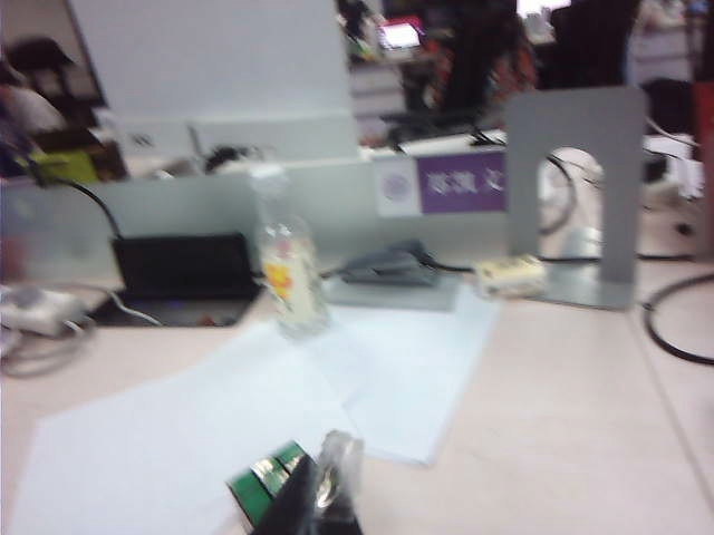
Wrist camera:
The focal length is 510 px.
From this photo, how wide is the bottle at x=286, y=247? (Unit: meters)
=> ~0.062 meters
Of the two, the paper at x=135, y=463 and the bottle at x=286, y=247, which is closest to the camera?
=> The paper
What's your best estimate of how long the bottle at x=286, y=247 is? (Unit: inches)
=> ~8.2 inches
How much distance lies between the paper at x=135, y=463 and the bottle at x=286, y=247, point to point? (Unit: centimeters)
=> ~26.1 centimeters
